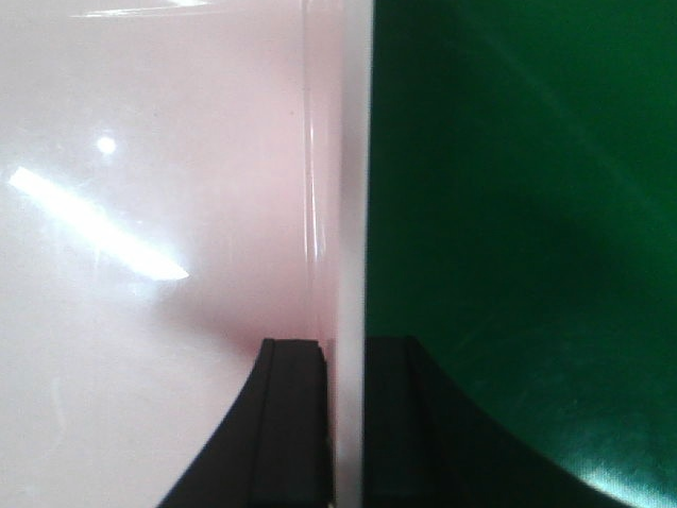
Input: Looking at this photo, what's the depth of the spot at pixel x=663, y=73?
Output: roughly 19.4 cm
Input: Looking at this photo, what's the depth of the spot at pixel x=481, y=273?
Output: roughly 20.3 cm
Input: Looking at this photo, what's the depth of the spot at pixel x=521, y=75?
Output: roughly 19.6 cm
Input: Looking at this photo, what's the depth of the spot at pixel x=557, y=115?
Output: roughly 19.8 cm
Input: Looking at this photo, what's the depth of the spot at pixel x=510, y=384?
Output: roughly 20.5 cm
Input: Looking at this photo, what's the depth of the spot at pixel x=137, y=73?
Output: roughly 17.6 cm
